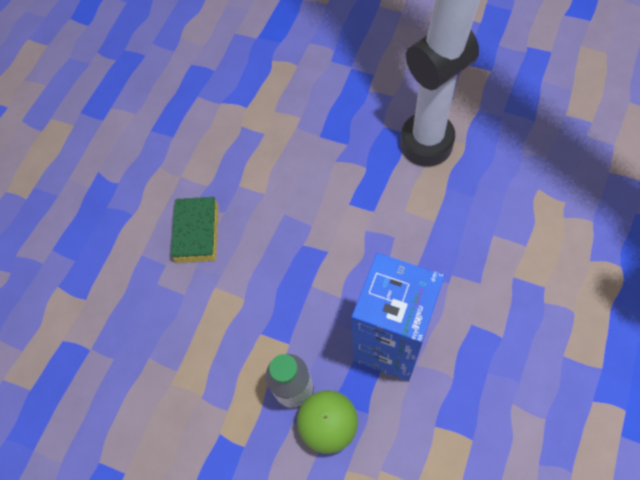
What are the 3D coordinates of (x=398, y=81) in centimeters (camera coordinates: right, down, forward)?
(12.4, -25.1, 98.0)

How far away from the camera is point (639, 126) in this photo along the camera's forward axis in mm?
919

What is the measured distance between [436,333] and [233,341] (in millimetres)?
268

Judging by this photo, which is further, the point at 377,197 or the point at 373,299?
the point at 377,197

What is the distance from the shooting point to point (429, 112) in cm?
81.8

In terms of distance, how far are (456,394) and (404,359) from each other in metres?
0.125

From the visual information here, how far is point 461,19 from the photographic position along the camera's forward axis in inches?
25.82

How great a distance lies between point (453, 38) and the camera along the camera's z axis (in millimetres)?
685

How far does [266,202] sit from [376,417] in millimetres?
341

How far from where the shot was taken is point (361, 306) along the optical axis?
629mm

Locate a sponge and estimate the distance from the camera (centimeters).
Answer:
(195, 230), 86.3 centimeters

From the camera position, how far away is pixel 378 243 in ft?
2.844

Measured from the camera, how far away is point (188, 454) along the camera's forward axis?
766mm

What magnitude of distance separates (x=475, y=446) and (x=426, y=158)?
394mm

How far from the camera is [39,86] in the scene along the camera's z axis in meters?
1.020

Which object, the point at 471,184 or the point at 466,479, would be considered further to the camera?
the point at 471,184

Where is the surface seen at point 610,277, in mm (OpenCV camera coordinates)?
(388, 50, 826)

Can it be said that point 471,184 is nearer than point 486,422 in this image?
No
